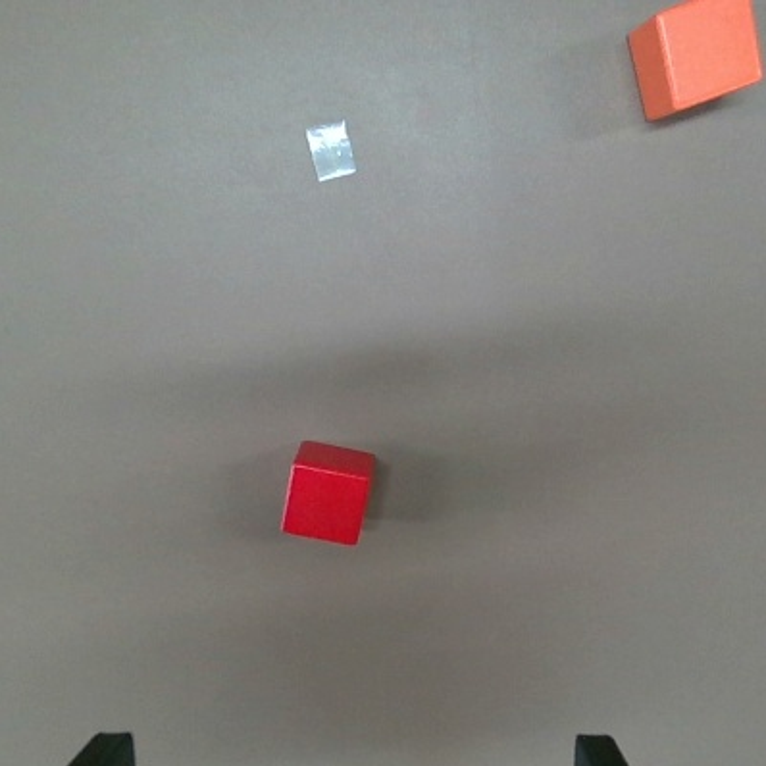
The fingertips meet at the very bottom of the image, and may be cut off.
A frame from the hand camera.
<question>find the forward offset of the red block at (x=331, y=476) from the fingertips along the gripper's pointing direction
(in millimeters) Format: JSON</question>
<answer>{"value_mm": 298}</answer>
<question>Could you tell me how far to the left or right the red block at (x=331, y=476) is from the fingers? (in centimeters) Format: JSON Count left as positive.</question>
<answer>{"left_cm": 3.5}</answer>
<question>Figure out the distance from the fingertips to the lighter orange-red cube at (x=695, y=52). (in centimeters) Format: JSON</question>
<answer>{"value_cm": 39.7}</answer>
